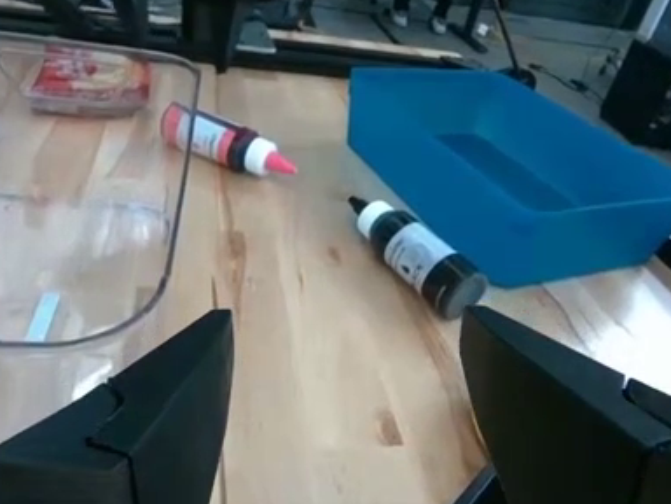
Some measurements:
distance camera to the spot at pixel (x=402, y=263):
0.37m
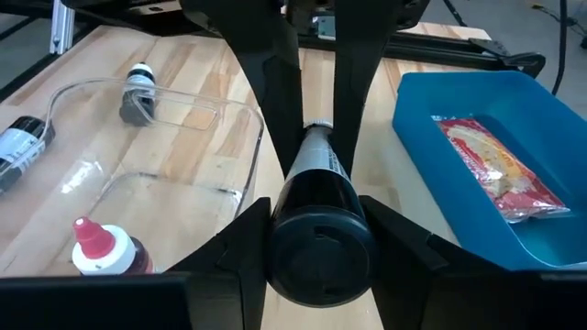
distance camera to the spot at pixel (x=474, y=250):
0.26m
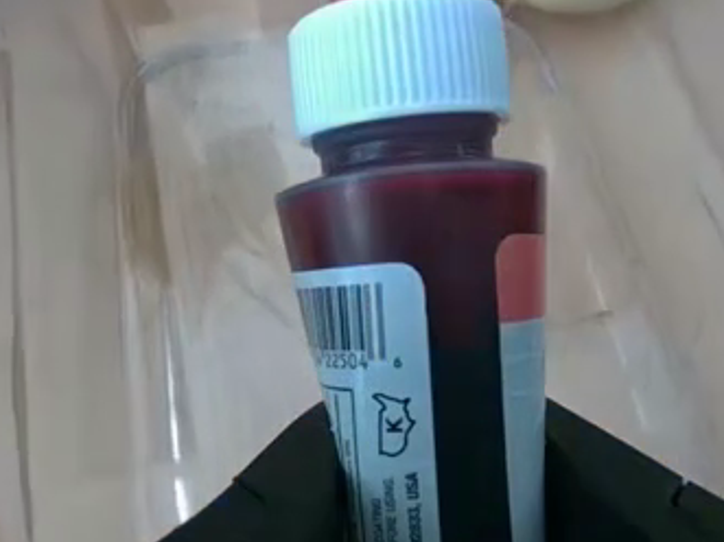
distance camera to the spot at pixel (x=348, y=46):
0.08m
